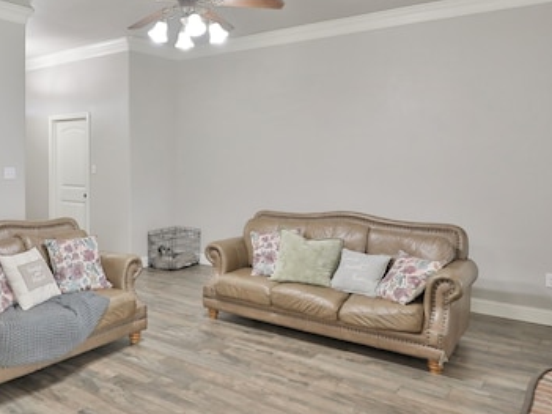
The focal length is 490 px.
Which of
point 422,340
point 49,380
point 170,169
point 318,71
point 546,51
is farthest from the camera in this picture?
point 170,169

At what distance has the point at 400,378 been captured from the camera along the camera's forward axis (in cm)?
349

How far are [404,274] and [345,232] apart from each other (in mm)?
805

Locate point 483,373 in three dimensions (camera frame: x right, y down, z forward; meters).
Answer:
(1.31, 1.07, 3.67)

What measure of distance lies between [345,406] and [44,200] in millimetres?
5469

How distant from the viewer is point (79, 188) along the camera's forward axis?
21.2ft

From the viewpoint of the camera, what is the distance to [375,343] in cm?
376

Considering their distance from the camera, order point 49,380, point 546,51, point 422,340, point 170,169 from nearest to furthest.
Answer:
point 49,380
point 422,340
point 546,51
point 170,169

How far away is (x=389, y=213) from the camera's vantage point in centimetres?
534

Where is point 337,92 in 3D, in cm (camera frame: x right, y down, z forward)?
(64, -126, 549)

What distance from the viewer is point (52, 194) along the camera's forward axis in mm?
6735

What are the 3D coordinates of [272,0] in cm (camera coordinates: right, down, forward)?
(-2, -132, 311)

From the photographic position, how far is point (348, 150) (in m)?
5.48

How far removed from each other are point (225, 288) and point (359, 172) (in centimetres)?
204

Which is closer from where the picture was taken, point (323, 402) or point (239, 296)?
point (323, 402)

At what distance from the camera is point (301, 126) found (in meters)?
5.72

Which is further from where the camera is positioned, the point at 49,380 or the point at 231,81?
the point at 231,81

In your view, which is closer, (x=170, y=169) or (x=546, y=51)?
(x=546, y=51)

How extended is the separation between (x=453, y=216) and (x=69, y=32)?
4530 mm

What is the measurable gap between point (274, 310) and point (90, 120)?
3741 millimetres

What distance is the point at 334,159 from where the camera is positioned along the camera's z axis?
557 cm

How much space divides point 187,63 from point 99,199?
2158 millimetres

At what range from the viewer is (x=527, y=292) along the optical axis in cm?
485
